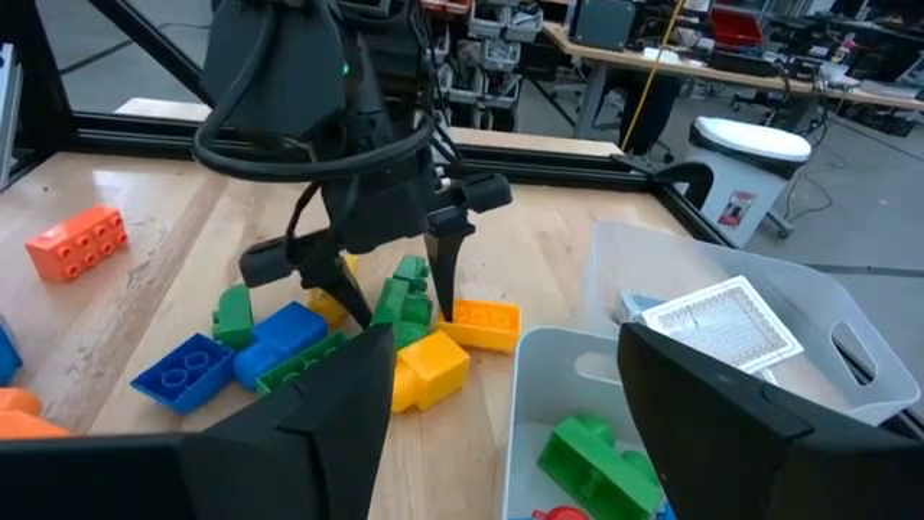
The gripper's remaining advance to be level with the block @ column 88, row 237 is 23.9 cm.
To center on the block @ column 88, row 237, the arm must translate left.
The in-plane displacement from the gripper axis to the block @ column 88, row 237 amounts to 29.6 cm to the left and 5.0 cm down.
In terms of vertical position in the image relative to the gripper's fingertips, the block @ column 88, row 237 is further up.
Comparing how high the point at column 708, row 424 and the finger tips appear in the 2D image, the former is lower.
